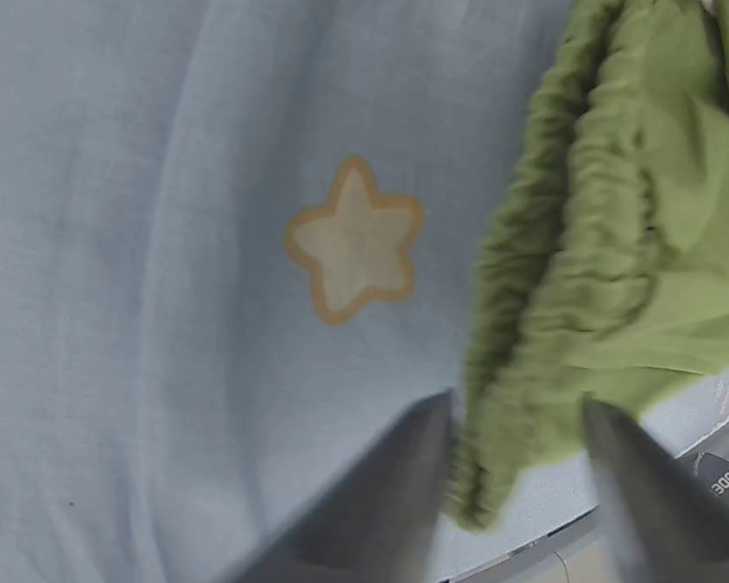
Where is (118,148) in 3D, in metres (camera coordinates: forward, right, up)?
(0.081, -0.047, 0.024)

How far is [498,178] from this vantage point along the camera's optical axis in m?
0.118

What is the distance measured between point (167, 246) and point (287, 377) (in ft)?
0.137

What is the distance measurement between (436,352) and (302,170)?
64 millimetres

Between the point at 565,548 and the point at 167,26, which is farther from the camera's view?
the point at 565,548

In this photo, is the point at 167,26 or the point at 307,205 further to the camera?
the point at 307,205

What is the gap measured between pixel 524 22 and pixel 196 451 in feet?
0.453

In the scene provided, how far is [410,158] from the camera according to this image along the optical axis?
0.348ft

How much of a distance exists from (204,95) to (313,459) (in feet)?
0.299

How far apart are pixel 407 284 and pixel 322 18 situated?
6.7 cm

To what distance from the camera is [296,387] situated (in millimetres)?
116

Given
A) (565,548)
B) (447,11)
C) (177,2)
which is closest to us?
(177,2)

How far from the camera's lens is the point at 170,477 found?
0.358ft

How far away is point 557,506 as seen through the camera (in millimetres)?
196

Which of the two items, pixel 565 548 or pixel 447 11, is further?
pixel 565 548

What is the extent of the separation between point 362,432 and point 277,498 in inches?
1.14

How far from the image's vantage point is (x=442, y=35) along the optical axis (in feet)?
0.318

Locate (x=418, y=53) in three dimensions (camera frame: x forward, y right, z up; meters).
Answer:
(0.097, 0.010, 0.056)

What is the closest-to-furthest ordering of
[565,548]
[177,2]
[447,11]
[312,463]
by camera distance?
[177,2] → [447,11] → [312,463] → [565,548]

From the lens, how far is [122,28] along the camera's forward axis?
73 mm

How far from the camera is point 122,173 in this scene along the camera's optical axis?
0.082 meters

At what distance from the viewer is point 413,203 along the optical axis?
11.1cm

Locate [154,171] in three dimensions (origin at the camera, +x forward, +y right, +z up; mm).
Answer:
(85, -41, 21)
